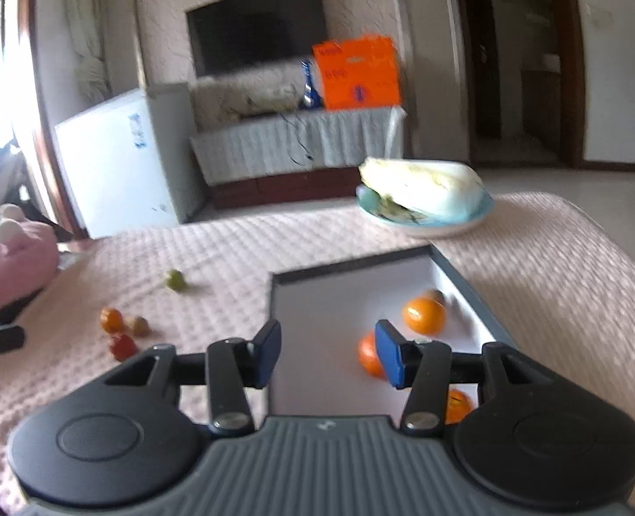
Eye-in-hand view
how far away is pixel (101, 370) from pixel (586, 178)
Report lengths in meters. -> 2.757 meters
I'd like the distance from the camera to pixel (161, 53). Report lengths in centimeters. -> 183.5 centimeters
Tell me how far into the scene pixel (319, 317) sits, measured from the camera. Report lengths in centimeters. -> 31.4 centimeters
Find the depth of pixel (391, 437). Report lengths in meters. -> 0.052 meters
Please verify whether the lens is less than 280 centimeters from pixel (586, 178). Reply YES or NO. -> YES
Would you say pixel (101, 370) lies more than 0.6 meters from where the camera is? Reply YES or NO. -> NO
